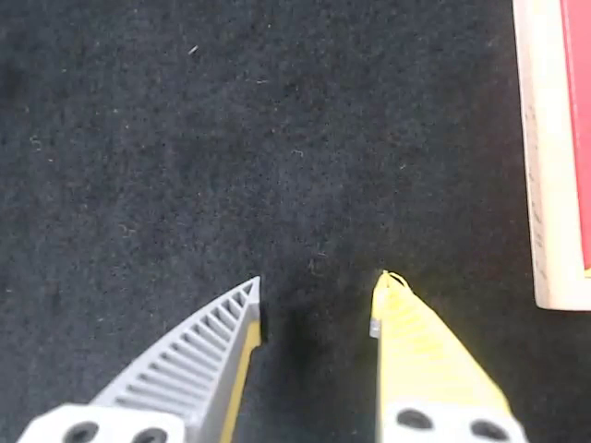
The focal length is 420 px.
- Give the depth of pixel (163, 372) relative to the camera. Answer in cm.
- Around 8.8 cm
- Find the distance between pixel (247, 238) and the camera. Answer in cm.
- Around 13.9 cm
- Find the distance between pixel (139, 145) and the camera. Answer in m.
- Around 0.145 m
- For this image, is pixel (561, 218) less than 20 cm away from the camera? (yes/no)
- Yes
